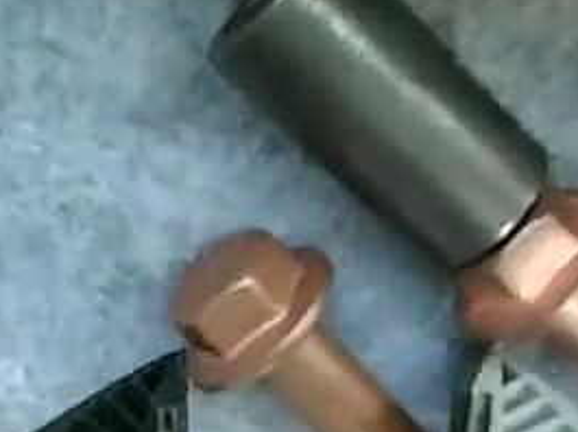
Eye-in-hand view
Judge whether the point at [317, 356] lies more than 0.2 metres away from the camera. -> No
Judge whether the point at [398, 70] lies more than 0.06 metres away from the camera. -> Yes
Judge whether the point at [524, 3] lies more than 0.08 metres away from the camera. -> Yes
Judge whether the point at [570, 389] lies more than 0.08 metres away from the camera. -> Yes
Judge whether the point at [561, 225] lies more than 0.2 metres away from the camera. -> No
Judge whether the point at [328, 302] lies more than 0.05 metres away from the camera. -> Yes
